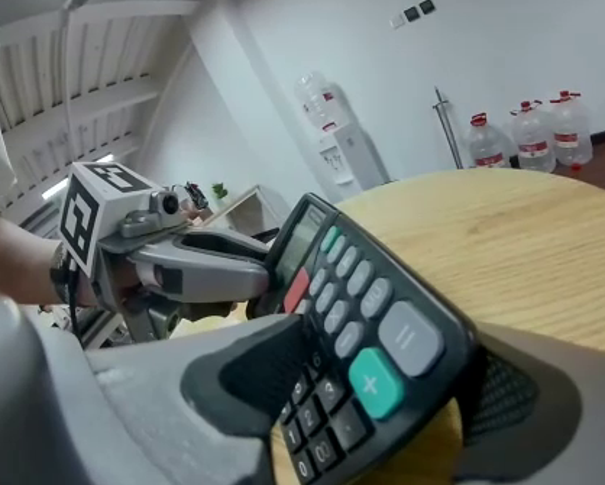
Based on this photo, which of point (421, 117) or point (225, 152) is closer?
point (421, 117)

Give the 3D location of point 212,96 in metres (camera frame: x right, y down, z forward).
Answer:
(-1.127, -1.598, 2.233)

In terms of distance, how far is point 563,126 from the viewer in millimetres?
600

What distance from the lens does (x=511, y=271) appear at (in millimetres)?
96

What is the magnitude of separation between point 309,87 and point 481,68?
1.230 m

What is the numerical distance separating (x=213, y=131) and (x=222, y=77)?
0.857 m

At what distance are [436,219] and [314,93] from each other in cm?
158.9

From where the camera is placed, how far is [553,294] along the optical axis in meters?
0.067

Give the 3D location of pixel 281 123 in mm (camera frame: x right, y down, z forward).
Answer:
(-224, -1009, 1776)

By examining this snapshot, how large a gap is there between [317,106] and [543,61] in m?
1.645

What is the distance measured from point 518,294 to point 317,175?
198.8 cm

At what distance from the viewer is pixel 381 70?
3.998 feet

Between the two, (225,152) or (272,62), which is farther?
(225,152)

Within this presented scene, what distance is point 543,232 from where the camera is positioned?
0.300 feet

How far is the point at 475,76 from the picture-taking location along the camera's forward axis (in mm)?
885

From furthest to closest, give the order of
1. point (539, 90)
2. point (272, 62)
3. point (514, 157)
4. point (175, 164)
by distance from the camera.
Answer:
point (175, 164)
point (272, 62)
point (514, 157)
point (539, 90)

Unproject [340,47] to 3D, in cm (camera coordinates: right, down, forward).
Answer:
(19.0, -145.1, 125.8)

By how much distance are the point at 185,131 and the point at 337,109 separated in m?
2.427

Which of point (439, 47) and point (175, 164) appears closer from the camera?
point (439, 47)

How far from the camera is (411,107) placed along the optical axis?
1.271 metres

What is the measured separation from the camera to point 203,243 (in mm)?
190

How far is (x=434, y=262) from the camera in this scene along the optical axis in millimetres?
148

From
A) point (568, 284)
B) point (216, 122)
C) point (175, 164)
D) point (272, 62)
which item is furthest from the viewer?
point (175, 164)
